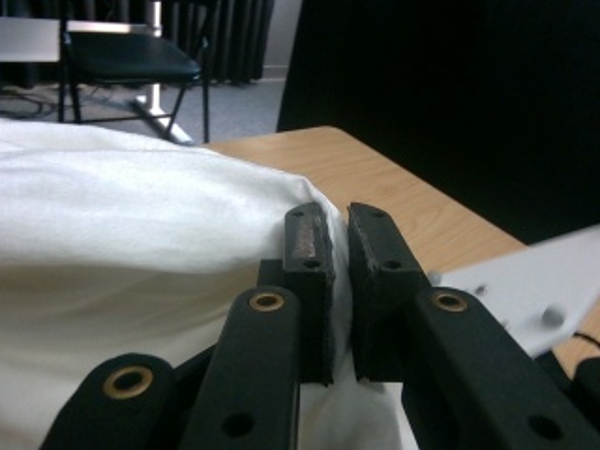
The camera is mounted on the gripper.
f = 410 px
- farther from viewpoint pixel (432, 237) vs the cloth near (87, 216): Pixel (432, 237)
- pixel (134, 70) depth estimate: 47 inches
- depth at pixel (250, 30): 91 inches
